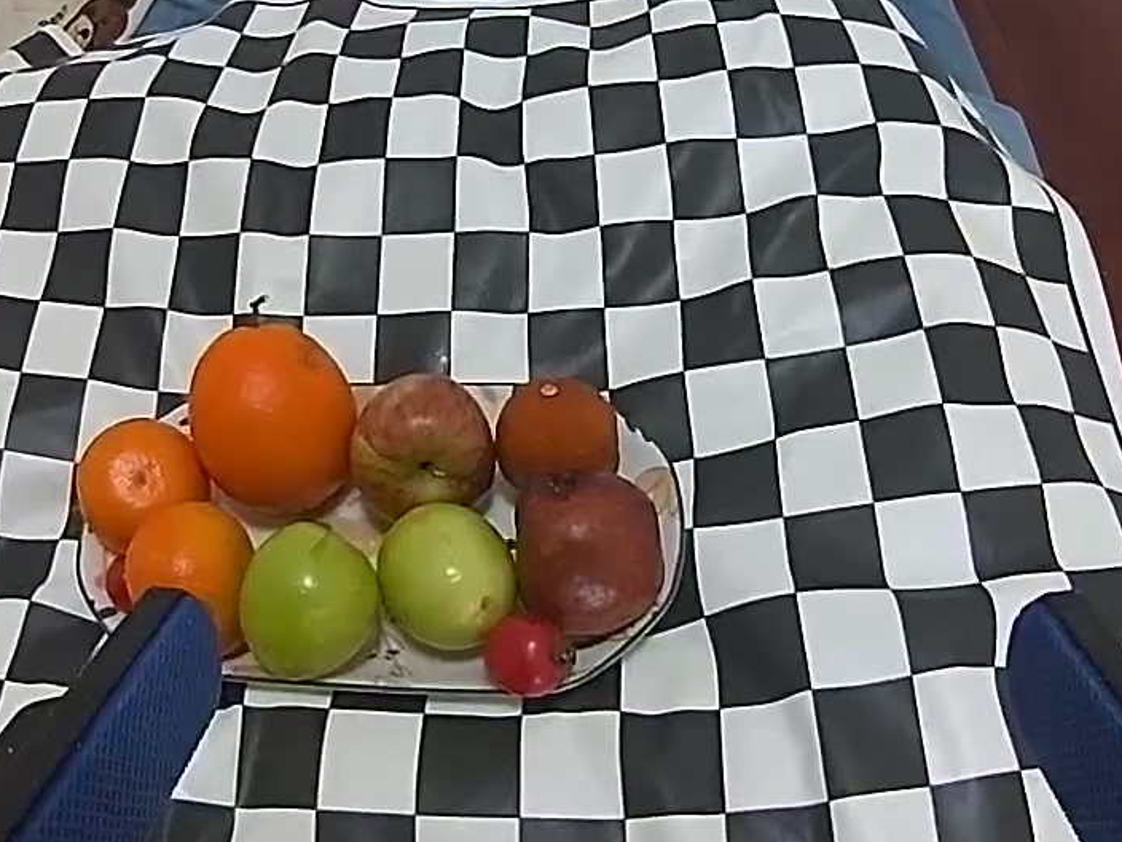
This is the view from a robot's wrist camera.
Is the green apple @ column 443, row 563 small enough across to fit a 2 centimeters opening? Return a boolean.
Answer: False
